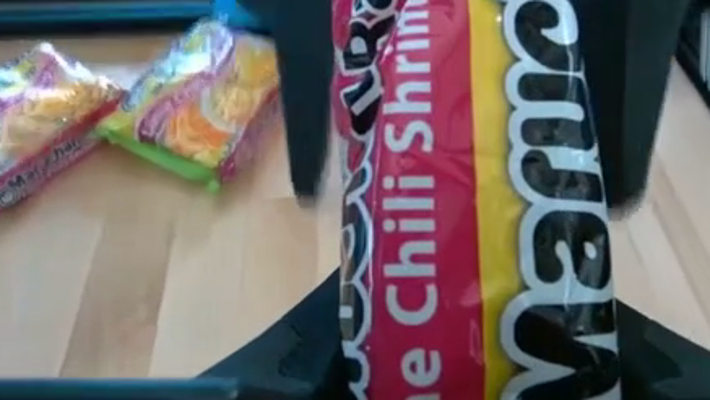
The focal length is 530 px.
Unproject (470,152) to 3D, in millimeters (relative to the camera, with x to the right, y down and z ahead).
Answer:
(13, -5, 59)

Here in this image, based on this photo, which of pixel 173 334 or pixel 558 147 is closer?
pixel 558 147

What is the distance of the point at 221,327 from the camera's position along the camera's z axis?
315 millimetres

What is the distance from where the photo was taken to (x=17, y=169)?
35.5cm

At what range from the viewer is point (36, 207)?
1.212 feet

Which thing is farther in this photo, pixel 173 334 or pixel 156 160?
pixel 156 160

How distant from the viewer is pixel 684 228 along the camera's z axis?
350mm

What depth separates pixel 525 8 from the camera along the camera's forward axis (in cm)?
6.2

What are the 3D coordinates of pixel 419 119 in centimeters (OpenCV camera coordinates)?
(0.8, -0.9, 6.0)

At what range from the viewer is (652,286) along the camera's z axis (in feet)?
1.060

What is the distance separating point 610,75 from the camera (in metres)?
0.096

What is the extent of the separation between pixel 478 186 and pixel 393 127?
1.2cm

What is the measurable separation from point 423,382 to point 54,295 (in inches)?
13.14

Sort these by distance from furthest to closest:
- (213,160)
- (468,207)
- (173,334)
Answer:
(213,160), (173,334), (468,207)

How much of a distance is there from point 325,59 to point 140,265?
11.19 inches

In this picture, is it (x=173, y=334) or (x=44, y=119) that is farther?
(x=44, y=119)

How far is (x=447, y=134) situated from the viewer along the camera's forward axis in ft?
0.195

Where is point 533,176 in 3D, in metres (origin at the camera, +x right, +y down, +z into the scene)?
(0.021, -0.003, 0.059)

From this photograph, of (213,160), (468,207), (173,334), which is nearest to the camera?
(468,207)

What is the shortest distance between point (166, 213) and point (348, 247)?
12.85 inches

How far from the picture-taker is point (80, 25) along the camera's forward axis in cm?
47.4

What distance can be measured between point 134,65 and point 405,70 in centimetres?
45.0
